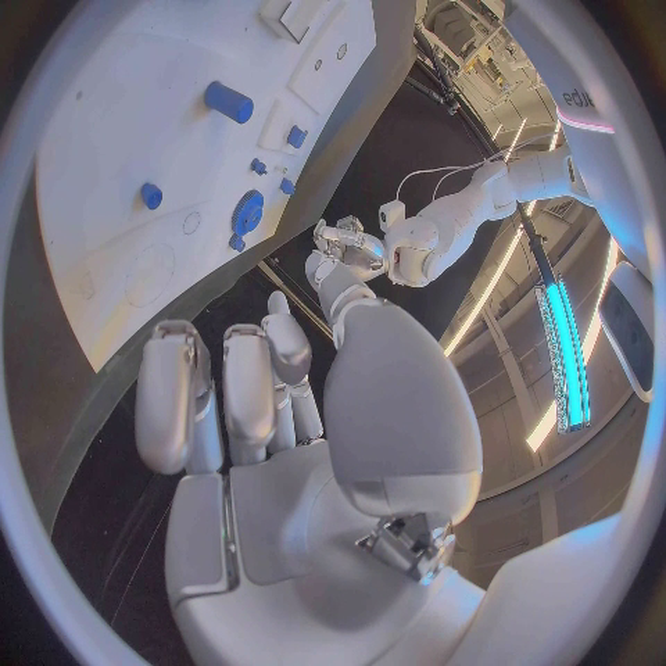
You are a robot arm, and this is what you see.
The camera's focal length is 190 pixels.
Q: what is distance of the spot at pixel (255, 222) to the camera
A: 26 centimeters
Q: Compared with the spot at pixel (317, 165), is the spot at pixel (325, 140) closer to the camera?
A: yes
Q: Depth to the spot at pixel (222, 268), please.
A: 29 centimeters
